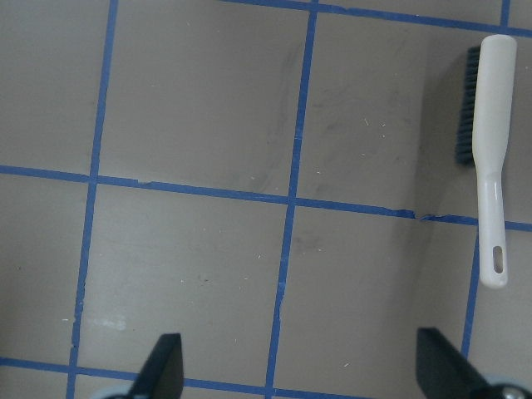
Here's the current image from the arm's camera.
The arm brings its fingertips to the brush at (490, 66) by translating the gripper 22.9 centimetres to the right, 17.6 centimetres up and 28.2 centimetres forward.
